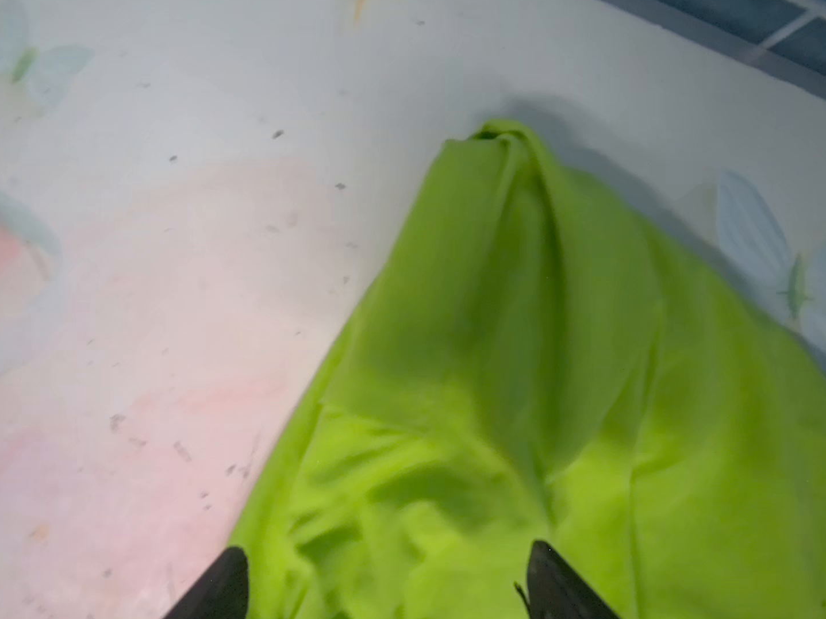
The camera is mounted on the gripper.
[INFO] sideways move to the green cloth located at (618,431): Right by 9cm
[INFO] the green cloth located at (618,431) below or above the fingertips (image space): Above
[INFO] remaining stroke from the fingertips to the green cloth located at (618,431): 6cm
